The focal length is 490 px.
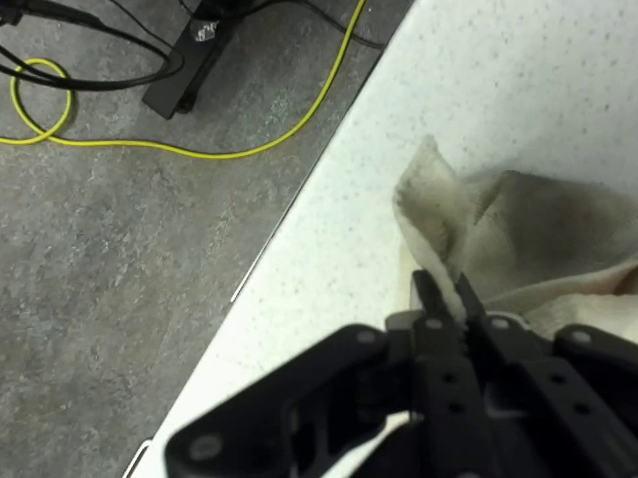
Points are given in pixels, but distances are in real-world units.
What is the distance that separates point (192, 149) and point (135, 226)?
0.248m

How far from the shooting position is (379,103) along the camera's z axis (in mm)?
227

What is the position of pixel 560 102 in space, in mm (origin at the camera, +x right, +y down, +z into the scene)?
(109, -62, 214)

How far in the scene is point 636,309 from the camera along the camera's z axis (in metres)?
0.198

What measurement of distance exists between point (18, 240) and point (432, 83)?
1.357 m

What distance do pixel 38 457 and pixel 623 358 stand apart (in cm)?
172.4

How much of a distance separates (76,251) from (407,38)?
1253 mm

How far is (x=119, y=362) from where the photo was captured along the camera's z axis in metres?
1.337

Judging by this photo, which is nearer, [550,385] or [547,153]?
[550,385]

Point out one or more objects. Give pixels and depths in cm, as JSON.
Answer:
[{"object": "towel", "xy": [543, 226], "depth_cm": 22.3}]

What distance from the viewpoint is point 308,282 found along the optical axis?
0.256m

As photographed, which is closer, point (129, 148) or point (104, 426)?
point (129, 148)

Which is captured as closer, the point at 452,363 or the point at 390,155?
the point at 452,363

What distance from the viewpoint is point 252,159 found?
1144 mm

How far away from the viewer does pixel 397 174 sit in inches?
9.21

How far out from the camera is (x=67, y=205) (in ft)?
4.103

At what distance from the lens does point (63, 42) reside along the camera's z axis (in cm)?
114.8

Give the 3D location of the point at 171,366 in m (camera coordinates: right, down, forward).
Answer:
(-0.388, 0.337, 1.316)
